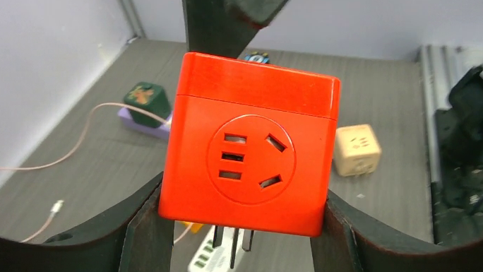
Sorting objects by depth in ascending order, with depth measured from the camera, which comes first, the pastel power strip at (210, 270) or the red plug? The red plug.
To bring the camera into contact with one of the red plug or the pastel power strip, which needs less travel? The red plug.
